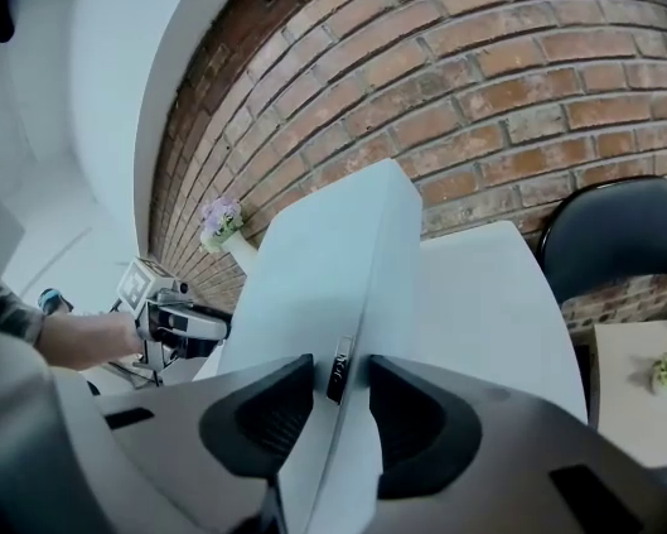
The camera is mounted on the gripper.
- the slab at column 328, row 279–the surface at column 280, row 200 distance (cm): 43.6
- depth to the surface at column 342, row 403 (cm): 10.2
- the surface at column 375, row 134 to the surface at column 473, row 219 dist (cm): 25.8
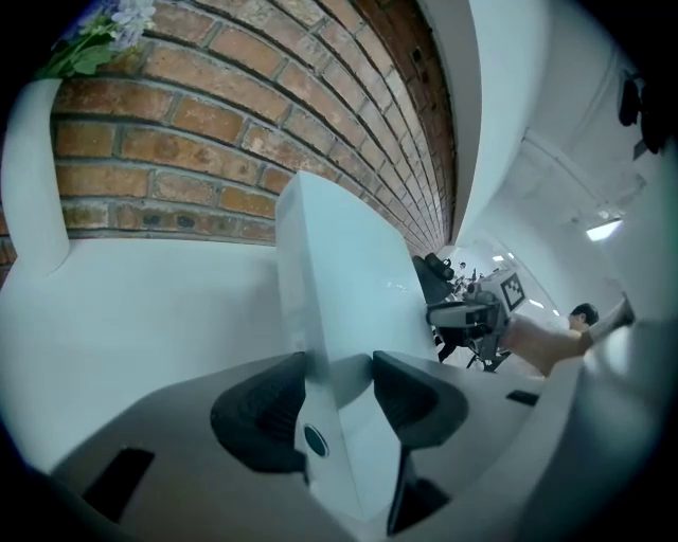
- the surface at column 224, row 259–the surface at column 377, row 193 distance (cm): 50.3
- depth to the surface at column 191, row 319 (cm): 16.7
- the surface at column 191, row 319 to the surface at column 244, row 356 dist (cm): 8.9
